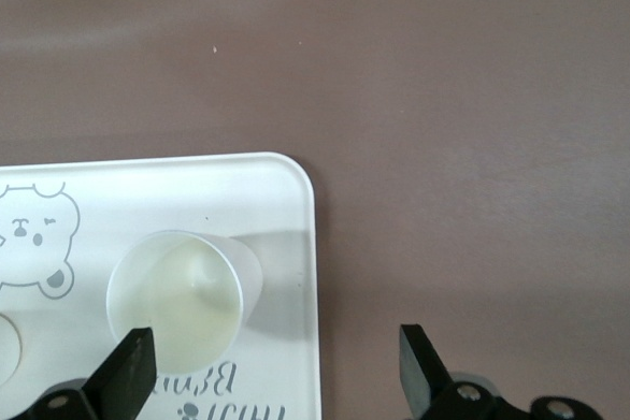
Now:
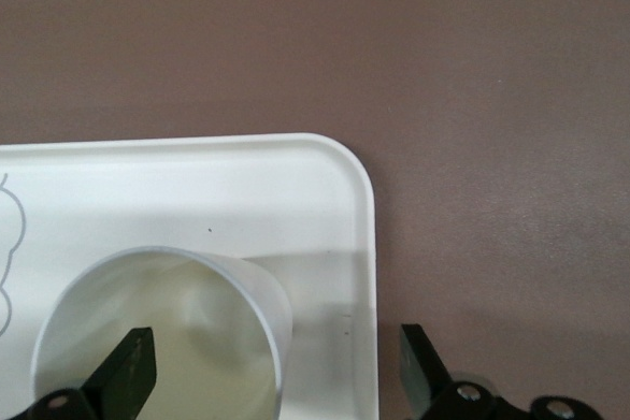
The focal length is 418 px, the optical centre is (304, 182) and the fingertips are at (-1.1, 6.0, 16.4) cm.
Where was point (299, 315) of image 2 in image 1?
[267, 272]
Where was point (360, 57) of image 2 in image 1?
[306, 96]
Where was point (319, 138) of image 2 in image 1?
[277, 155]
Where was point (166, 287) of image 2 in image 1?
[178, 257]
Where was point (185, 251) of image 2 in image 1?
[190, 233]
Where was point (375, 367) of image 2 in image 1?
[316, 306]
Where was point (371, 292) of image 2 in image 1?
[312, 257]
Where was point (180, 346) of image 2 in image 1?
[189, 295]
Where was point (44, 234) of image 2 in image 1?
[94, 223]
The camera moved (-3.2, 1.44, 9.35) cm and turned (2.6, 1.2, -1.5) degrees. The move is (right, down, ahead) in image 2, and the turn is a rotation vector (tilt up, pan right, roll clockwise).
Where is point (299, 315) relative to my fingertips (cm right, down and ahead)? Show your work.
Match in image 1: (267, 272)
Lens distortion: small
Without the rotation = (267, 272) rotated by (-2.6, -1.2, 1.5) degrees = (255, 291)
Disparity in x = 255 - 299 = -44 px
Pixels from centre = 255 - 304 = -49 px
Depth = (focal length * move right - pixels from centre * move ahead) / disparity = (418 * (-3.2) - (-49) * 9.35) / (-44) = (-1337.6 - (-458.15)) / (-44) = -879.45 / (-44) = 20.0 cm
Right of the camera = (x - centre x) * depth / focal length = (299 - 304) * 20.0 / 418 = -0.2 cm
Down from the camera = (y - centre y) * depth / focal length = (315 - 182) * 20.0 / 418 = 6.4 cm
From the fingertips = (right, down, depth) - fingertips = (-0.2, 6.4, 20.0) - (-1.1, 6.0, 16.4) = (0.9, 0.4, 3.6) cm
Between the fingers? no
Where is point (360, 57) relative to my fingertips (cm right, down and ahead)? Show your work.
Match in image 1: (306, 96)
Lens distortion: small
Without the rotation = (306, 96) rotated by (-2.6, -1.2, 1.5) degrees = (299, 116)
Disparity in x = 299 - 360 = -61 px
Pixels from centre = 299 - 304 = -5 px
Depth = (focal length * move right - pixels from centre * move ahead) / disparity = (418 * (-3.2) - (-5) * 9.35) / (-61) = (-1337.6 - (-46.75)) / (-61) = -1290.85 / (-61) = 21.2 cm
Right of the camera = (x - centre x) * depth / focal length = (360 - 304) * 21.2 / 418 = 2.8 cm
Down from the camera = (y - centre y) * depth / focal length = (57 - 182) * 21.2 / 418 = -6.3 cm
From the fingertips = (right, down, depth) - fingertips = (2.8, -6.3, 21.2) - (-1.1, 6.0, 16.4) = (3.9, -12.3, 4.8) cm
Between the fingers? no
